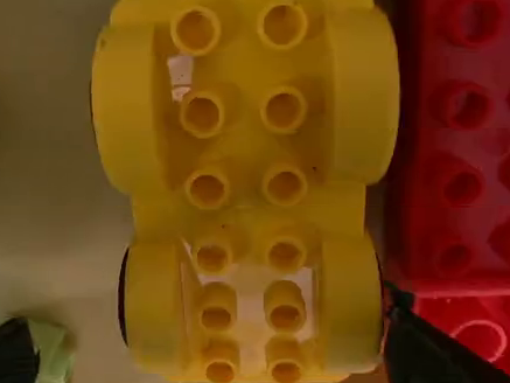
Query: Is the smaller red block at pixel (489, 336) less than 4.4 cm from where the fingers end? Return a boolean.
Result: false
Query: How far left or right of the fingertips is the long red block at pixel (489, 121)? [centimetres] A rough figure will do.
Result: 6 cm right
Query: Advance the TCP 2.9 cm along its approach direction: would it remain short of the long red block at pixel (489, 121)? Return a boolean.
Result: false
